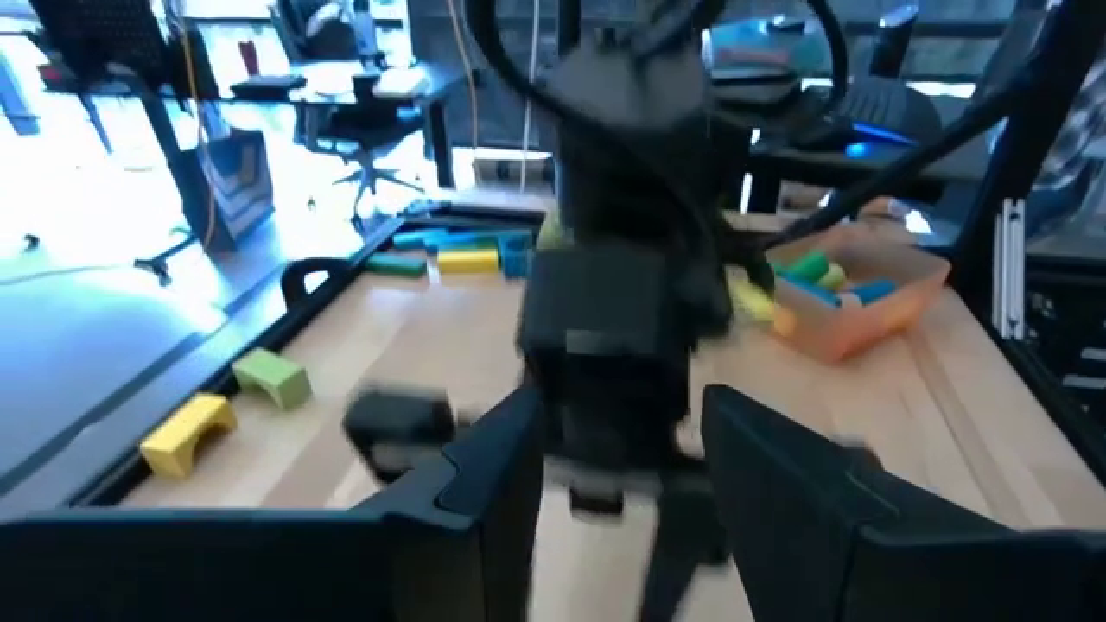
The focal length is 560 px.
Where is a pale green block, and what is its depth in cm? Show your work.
Position in the image: (263, 370)
Endpoints: (242, 359), (308, 397)
Span in the image = √((308 − 242)² + (397 − 359)²) = 76 px
True span ≈ 6.8 cm
Depth = focal length × true span / span in the image = 560 × 6.8 / 76 = 50.1 cm
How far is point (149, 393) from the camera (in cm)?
183.0
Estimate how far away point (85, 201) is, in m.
3.191
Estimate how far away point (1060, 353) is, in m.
0.659
